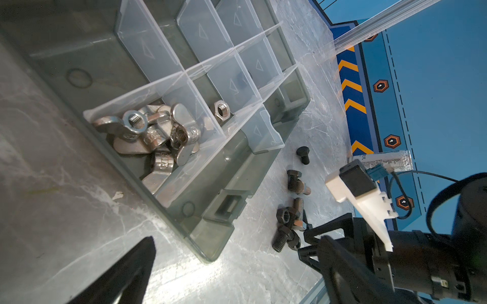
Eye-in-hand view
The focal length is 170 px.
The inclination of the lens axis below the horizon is 45°.
